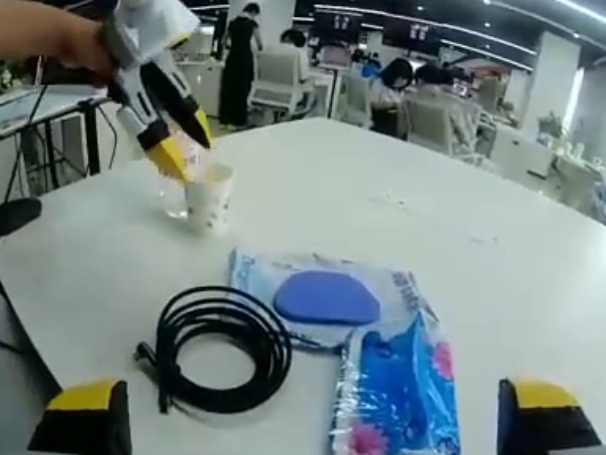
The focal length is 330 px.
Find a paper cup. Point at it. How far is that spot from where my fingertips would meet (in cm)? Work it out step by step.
Where the fingertips would meet: pixel (339, 377), depth ≈ 12.8 cm
Paper cup: pixel (206, 197), depth ≈ 40.0 cm
Forward = object depth - fingertip depth = 40.0 - 12.8 = 27.2 cm
Right of the fingertips ≈ -14.3 cm
Down from the fingertips ≈ -11.1 cm
Distance = √(forward² + right² + down²) = √(27.2² + (-14.3)² + (-11.1)²) = 32.7 cm
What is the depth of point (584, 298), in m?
0.43
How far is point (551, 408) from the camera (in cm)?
6.8
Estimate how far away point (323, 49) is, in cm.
339.7
